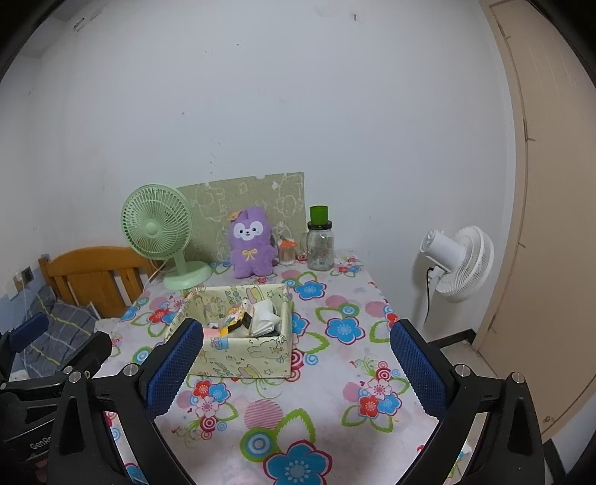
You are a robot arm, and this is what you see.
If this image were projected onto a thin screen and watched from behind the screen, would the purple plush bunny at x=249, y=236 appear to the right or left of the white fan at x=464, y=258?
right
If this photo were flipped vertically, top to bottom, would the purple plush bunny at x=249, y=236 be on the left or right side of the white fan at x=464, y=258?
left
